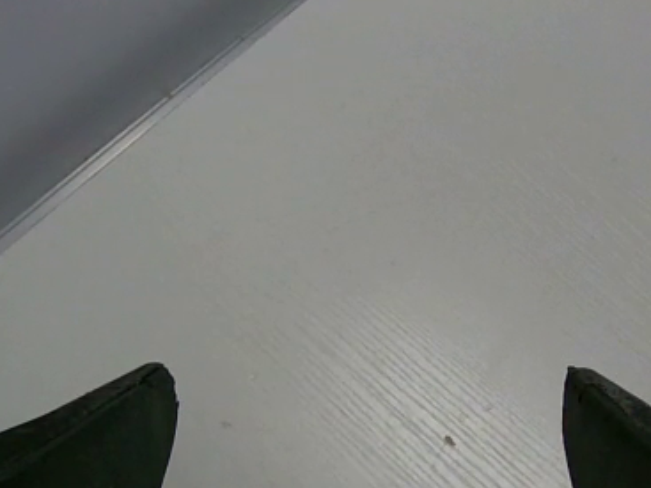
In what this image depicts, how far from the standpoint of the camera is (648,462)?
0.092m

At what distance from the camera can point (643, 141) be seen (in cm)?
44.5

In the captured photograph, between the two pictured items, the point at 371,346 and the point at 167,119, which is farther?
the point at 167,119

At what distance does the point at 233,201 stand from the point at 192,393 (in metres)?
0.113

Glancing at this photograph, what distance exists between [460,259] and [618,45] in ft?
0.657

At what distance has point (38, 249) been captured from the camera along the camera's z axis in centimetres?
39.7

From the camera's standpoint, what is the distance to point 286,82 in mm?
446

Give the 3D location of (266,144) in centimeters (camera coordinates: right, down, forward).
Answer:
(-3.4, -5.9, 42.9)

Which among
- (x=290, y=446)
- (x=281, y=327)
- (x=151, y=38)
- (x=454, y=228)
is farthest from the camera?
(x=151, y=38)

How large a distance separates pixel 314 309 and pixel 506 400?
0.390 feet

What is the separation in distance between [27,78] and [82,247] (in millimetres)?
94

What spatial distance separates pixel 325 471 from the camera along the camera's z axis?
359mm

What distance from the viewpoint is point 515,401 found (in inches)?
14.85

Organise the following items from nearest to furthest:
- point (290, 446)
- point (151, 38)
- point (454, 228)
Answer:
1. point (290, 446)
2. point (454, 228)
3. point (151, 38)

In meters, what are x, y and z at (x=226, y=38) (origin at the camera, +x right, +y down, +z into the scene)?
(-0.062, -0.130, 0.461)

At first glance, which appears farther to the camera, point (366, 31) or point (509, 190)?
point (366, 31)

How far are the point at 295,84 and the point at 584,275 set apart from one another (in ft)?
0.699

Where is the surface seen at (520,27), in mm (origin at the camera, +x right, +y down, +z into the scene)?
(132, -146, 472)

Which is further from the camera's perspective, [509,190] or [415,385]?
[509,190]

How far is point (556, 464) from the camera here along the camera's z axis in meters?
0.365

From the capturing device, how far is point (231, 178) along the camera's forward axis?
1.375 ft

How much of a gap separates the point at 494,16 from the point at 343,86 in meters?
0.119

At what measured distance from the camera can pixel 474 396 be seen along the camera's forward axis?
1.238 feet
